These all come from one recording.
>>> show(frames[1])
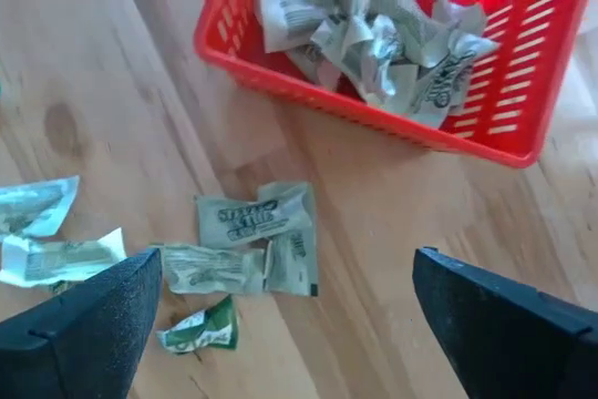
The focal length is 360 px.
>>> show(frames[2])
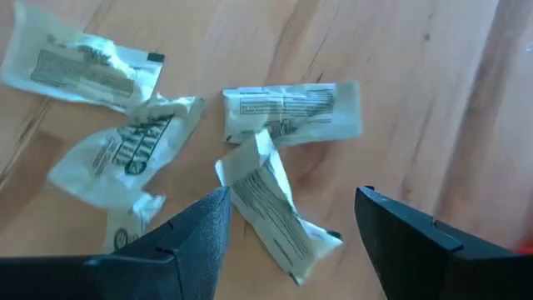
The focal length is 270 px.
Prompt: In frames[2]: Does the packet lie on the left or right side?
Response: left

